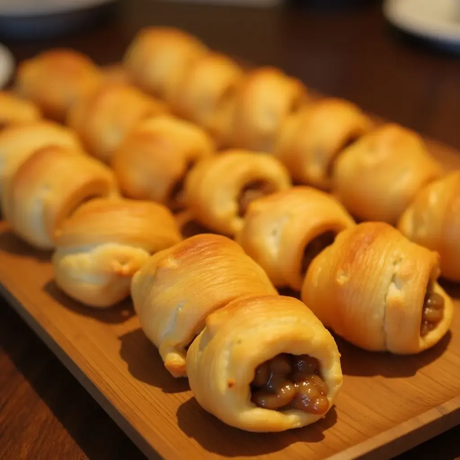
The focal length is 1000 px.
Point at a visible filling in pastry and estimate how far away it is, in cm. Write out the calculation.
Pixel: (290, 385)
Edges: (253, 379), (327, 390)
Size in pixels = √((327 - 253)² + (390 - 379)²) = 75 px
Real size ≈ 2.2 cm
Depth = focal length × real size / size in pixels = 1000 × 2.2 / 75 = 29.3 cm
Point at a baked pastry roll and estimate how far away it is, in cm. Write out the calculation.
Pixel: (264, 364)
Edges: (188, 353), (341, 376)
Size in pixels = √((341 - 188)² + (376 - 353)²) = 155 px
Real size ≈ 4.5 cm
Depth = focal length × real size / size in pixels = 1000 × 4.5 / 155 = 29.0 cm
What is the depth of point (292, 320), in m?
0.294
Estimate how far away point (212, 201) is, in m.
0.387
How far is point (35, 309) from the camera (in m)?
0.356
